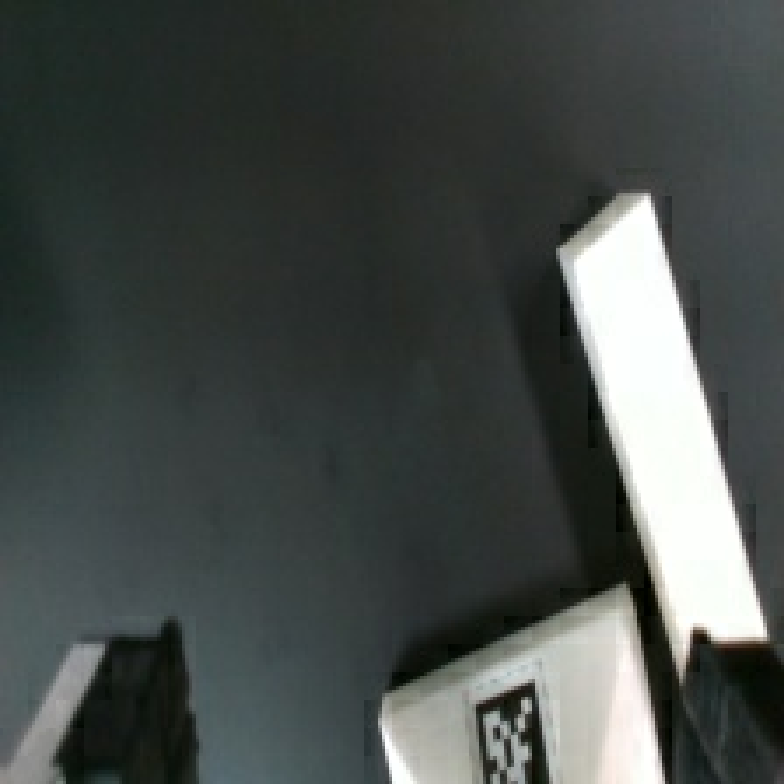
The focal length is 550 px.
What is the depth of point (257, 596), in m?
0.197
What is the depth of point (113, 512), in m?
0.201
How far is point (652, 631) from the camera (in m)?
0.178
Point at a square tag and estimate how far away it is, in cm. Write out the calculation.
Position in the image: (526, 712)
Edge pixels: (475, 729), (551, 721)
Size in pixels = √((551 − 475)² + (729 − 721)²) = 76 px
Actual size ≈ 2.4 cm
Distance from the camera = focal length × actual size ÷ size in pixels = 550 × 2.4 ÷ 76 = 17.4 cm
